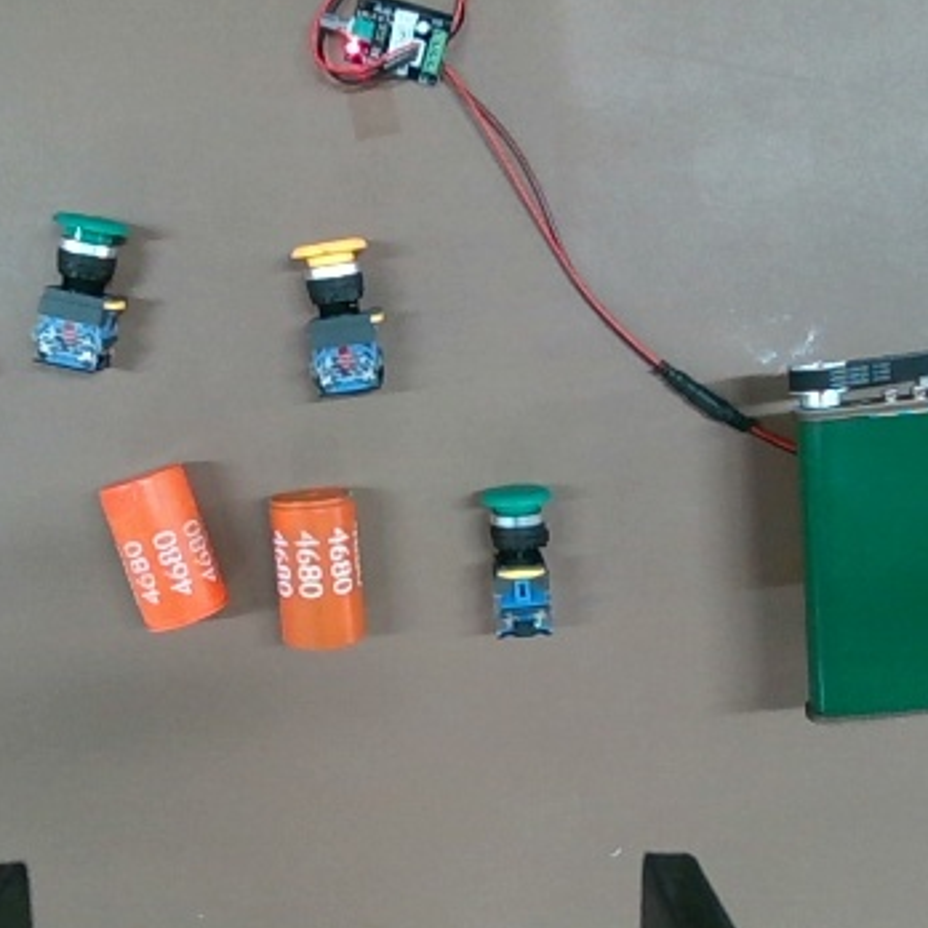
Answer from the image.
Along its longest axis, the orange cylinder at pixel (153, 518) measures 8.2 cm.
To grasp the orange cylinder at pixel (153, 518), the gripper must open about 4.5 cm.
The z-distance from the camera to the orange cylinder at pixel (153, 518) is 53.5 cm.
